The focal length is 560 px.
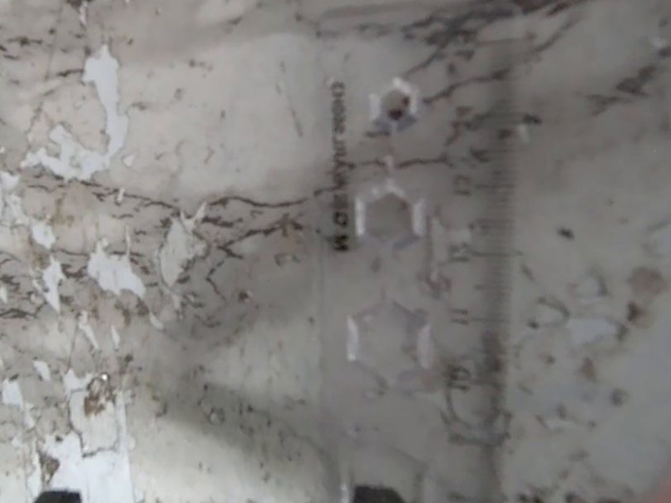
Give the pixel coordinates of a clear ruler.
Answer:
(419, 251)

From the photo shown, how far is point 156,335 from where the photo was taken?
10.8cm

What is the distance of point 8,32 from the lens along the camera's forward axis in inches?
3.82

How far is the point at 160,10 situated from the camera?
94 millimetres

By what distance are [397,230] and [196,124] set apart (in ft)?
0.128

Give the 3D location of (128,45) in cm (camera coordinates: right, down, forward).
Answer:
(-3.8, -3.6, 9.6)

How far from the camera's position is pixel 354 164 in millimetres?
97

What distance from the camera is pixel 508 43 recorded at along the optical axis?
0.091 m

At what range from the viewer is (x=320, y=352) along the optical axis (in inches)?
4.13

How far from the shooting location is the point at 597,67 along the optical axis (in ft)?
0.297

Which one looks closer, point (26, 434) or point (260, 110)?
point (260, 110)

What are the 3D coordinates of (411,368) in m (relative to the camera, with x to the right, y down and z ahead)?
(0.012, 0.018, 0.104)

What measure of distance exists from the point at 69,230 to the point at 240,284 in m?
0.037

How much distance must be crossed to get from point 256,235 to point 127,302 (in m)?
0.030

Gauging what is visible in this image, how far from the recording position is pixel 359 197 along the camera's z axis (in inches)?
3.85

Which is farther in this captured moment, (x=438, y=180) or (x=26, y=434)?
(x=26, y=434)
